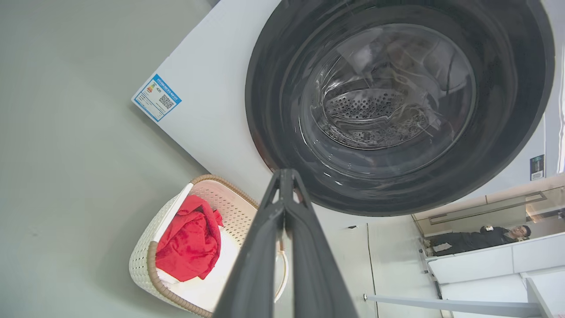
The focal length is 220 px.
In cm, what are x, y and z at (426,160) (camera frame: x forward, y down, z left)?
(43.8, -1.7, -29.7)

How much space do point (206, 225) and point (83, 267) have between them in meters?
0.211

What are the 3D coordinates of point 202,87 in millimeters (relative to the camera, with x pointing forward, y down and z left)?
(425, -162, 159)

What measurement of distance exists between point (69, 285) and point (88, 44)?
50.7 centimetres

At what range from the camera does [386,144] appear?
46.7 centimetres

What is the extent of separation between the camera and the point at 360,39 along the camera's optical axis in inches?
12.78

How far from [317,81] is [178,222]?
368 mm

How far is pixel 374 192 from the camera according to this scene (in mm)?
506

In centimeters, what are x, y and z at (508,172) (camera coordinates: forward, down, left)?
(40.2, 0.8, -44.5)

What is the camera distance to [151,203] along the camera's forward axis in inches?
18.84

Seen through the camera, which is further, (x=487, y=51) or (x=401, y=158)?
(x=401, y=158)

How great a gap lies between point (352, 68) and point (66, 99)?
55.1 centimetres

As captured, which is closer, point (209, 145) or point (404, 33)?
point (404, 33)

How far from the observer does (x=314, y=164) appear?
0.486 m

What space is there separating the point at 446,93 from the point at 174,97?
510mm

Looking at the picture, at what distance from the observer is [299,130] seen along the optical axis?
17.41 inches

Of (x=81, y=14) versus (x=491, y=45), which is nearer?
(x=491, y=45)

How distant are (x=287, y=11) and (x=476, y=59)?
0.913 feet

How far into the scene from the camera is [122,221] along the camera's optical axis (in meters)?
0.418

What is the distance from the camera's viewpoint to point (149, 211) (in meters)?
0.469

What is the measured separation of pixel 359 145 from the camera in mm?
483
